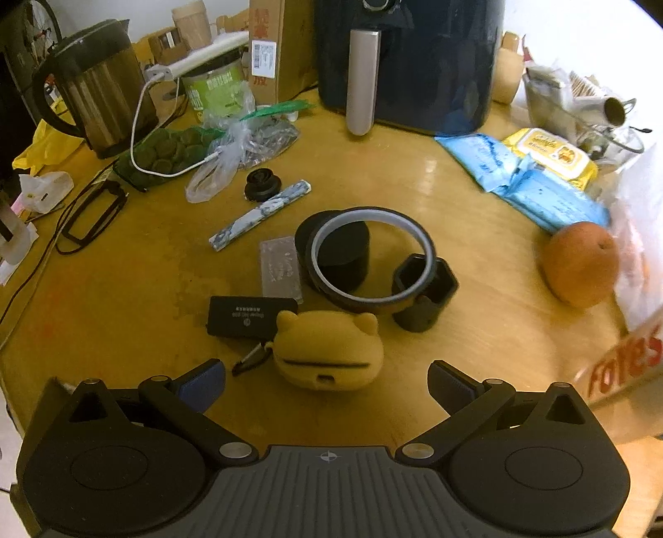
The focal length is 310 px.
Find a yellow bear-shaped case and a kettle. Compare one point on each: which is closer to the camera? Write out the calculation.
Yellow bear-shaped case: at (323, 350), depth ≈ 18.2 cm
Kettle: at (111, 77), depth ≈ 34.7 cm
Compare the depths: 18.2 < 34.7
Answer: yellow bear-shaped case
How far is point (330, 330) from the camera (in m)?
0.183
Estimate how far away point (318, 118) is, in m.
0.417
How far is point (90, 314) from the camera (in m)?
0.262
